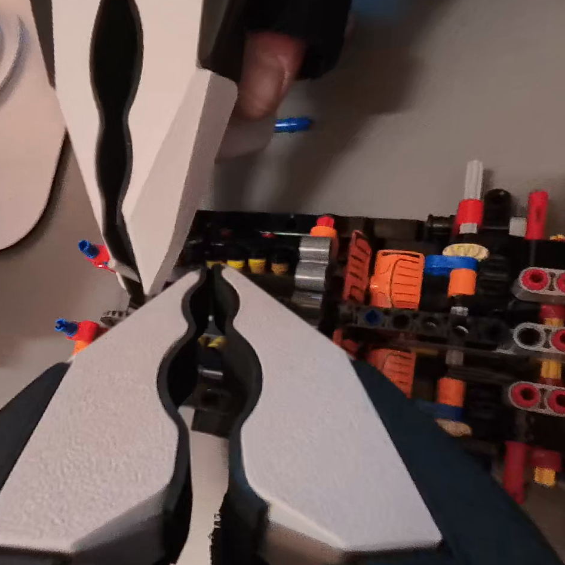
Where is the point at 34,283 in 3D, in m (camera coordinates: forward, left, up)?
(0.215, 0.121, -0.002)

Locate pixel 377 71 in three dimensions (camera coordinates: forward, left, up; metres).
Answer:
(0.217, -0.035, 0.086)

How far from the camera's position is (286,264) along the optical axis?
16.8 cm

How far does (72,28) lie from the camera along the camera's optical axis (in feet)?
0.448

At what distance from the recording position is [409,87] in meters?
0.211

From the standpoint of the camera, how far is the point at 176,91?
12.0 centimetres

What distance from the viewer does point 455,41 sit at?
0.214 m

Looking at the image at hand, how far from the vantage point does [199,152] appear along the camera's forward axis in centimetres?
12.7

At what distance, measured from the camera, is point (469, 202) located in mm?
168

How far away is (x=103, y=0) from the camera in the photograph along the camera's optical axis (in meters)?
0.130

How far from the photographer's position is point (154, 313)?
0.348 feet
